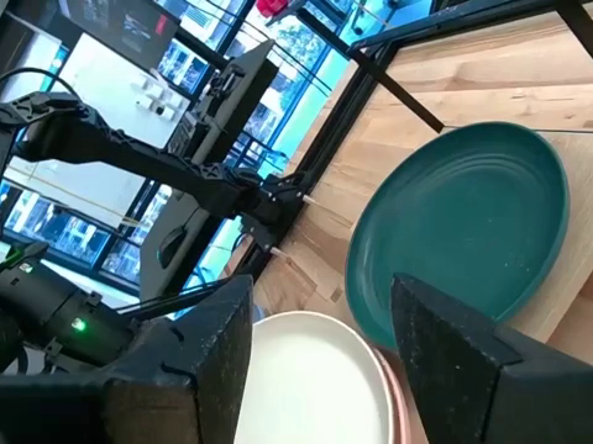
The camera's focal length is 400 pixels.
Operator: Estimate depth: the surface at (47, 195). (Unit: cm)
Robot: 297.4 cm
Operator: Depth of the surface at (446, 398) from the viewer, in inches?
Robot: 3.0 in
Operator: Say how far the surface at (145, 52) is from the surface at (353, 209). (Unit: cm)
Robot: 95.8 cm
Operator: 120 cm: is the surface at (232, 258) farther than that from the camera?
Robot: nope
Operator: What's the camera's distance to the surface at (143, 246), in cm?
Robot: 145.2 cm
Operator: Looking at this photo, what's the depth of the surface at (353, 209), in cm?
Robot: 58.0 cm
